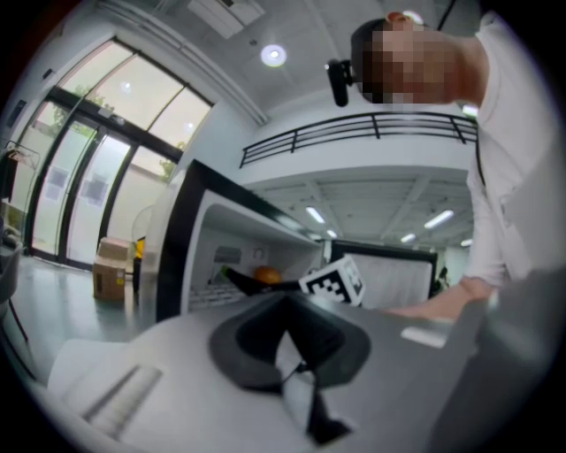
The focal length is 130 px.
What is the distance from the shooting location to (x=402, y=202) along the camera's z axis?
7.750 feet

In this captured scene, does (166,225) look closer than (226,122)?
Yes

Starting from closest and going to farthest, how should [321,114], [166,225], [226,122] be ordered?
[166,225], [321,114], [226,122]

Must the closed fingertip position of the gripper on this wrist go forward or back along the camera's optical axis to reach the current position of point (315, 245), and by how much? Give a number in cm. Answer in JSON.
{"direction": "forward", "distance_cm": 27.1}

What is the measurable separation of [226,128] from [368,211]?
4.22 m

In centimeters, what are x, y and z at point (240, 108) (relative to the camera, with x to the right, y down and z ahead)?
(-120.0, -329.3, 290.5)

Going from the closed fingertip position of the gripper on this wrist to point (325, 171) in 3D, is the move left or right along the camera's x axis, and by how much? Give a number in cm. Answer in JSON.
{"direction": "right", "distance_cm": 57.8}

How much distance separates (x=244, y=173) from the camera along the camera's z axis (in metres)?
2.78

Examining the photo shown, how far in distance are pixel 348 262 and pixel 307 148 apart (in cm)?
253.8

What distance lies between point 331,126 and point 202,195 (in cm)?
278.6

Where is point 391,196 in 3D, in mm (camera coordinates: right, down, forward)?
(2253, -621, 2332)

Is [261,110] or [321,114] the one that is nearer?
[321,114]

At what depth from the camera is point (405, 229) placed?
3.63 metres

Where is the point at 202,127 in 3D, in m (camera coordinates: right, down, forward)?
(-1.787, -2.175, 2.277)

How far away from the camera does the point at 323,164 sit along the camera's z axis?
1.81m

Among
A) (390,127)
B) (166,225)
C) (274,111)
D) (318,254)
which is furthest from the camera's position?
(274,111)

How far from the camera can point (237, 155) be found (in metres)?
3.09

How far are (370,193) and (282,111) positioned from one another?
3.19m

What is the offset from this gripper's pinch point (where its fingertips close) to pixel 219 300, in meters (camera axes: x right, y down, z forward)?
(-0.134, 0.092, 0.118)

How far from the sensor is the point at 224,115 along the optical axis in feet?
8.57

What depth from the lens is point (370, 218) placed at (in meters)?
3.51

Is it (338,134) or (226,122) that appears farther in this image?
(226,122)

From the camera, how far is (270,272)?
0.40 m

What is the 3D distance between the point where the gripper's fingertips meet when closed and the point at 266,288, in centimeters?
17.6

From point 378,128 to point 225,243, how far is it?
2.69m

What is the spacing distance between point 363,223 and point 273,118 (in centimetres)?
432.0

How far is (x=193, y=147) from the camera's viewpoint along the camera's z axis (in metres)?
2.20
